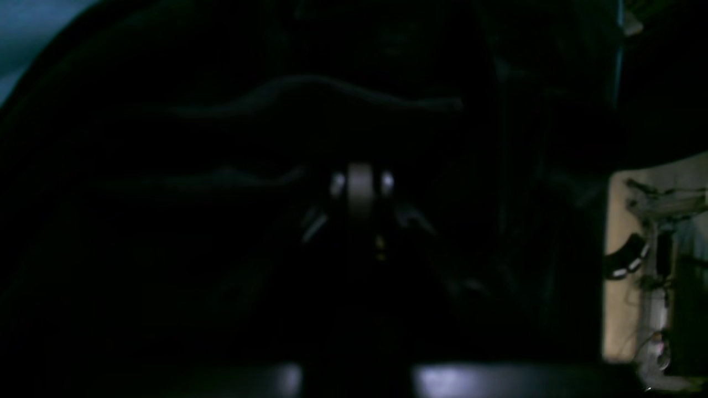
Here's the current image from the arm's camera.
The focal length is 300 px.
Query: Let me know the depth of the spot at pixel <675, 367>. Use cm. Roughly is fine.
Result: Roughly 141 centimetres.
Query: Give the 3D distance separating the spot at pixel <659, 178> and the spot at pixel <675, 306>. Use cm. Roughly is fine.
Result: Roughly 67 centimetres.
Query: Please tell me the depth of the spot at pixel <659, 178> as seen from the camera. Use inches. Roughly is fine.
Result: Roughly 64 inches.
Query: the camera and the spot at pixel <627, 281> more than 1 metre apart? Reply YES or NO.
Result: YES.
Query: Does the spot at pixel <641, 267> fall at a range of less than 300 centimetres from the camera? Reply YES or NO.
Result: YES.
